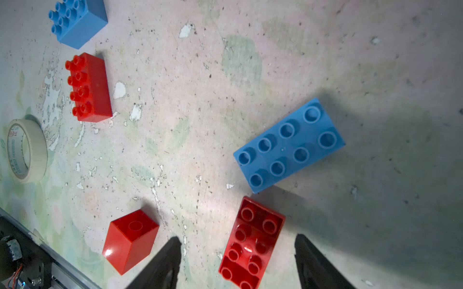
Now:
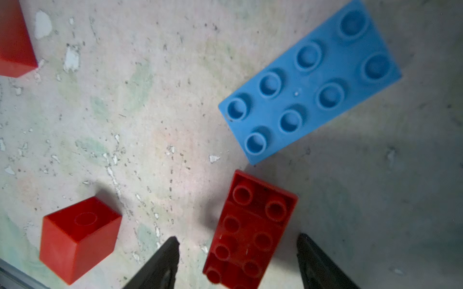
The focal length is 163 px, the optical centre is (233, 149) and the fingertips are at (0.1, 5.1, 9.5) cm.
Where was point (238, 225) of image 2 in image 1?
[244, 235]
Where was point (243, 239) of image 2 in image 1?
[248, 246]
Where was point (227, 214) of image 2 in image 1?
[237, 228]
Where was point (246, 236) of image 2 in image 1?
[249, 244]
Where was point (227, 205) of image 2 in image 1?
[237, 221]
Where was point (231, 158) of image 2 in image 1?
[241, 186]
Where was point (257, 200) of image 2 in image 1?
[257, 218]
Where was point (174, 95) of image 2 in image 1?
[203, 141]
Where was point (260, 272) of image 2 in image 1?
[259, 272]
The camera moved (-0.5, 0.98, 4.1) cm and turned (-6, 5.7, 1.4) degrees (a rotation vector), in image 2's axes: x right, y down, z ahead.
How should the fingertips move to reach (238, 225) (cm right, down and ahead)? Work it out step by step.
In image 1: (244, 235)
Lens distortion: small, but non-square pixels can throw off triangulation
Depth by eye ≈ 8.0 cm
Right of the camera ≈ 0.2 cm
Down from the camera ≈ 3.5 cm
Offset = (right, down, depth) − fingertips = (0.2, 3.5, 8.0) − (0.1, 5.1, 9.5) = (0.1, -1.6, -1.5) cm
Between the fingers? no
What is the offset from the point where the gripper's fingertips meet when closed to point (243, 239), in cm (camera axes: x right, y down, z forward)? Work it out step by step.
In image 1: (248, 246)
Lens distortion: small, but non-square pixels can throw off triangulation
Depth by eye ≈ 8.3 cm
Right of the camera ≈ 0.5 cm
Down from the camera ≈ 4.3 cm
Offset = (right, down, depth) − fingertips = (0.5, 4.3, 8.3) − (0.1, 5.1, 9.5) = (0.4, -0.8, -1.2) cm
Between the fingers? maybe
